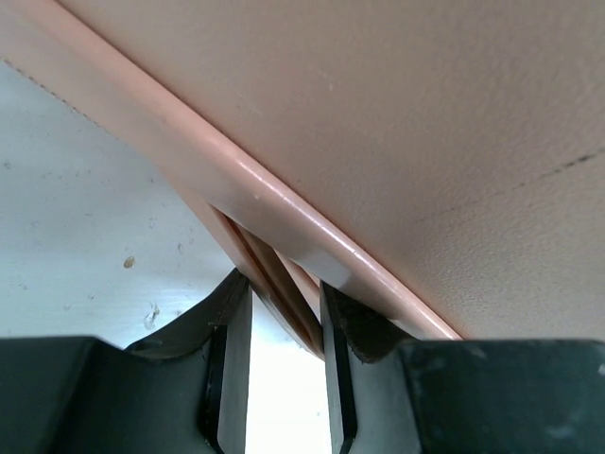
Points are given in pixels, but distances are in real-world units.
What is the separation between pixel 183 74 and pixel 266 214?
39 mm

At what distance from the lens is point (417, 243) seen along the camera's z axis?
0.102 meters

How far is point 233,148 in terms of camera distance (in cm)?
9.0

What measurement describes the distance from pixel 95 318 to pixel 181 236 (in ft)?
0.171

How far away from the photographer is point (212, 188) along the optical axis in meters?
0.099

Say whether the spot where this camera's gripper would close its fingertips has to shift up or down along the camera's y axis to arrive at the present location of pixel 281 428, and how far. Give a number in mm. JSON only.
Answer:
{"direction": "down", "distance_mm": 89}

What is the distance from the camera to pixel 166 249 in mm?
179

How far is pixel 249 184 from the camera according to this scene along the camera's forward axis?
9.3 cm

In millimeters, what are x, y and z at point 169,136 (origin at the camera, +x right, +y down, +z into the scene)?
(-32, -23, 87)

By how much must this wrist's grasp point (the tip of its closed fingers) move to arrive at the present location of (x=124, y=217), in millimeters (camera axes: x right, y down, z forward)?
(-77, -23, 18)

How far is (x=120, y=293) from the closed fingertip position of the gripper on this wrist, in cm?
7.9

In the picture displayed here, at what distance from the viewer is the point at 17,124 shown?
0.146m

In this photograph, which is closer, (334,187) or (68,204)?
(334,187)

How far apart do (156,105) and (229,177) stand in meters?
0.023

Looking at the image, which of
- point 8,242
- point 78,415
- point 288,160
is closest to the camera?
point 78,415

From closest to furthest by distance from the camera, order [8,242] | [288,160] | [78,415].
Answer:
[78,415] → [288,160] → [8,242]

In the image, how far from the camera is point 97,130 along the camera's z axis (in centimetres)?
16.4

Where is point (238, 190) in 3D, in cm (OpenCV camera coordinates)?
(-1.7, -1.1, 9.5)

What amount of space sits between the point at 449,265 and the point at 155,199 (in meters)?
0.137

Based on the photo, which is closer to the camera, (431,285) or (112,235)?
(431,285)

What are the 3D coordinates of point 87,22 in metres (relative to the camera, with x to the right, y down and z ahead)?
(-0.045, -0.044, 0.076)

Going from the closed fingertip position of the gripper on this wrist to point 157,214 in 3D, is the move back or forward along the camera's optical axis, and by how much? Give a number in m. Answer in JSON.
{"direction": "forward", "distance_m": 0.028}

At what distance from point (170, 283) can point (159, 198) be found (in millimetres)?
42

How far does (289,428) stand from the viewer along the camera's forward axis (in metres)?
0.200

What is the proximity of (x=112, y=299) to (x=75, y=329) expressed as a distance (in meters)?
0.018

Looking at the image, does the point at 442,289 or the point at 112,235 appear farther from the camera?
the point at 112,235

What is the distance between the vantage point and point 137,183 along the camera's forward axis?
6.81 inches
